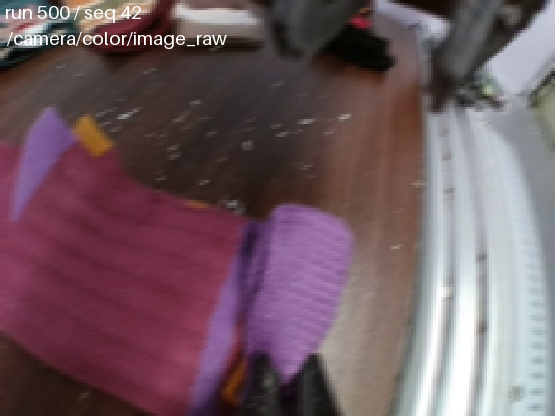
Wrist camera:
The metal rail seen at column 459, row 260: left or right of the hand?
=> right
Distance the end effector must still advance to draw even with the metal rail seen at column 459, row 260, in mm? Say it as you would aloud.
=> seventy millimetres
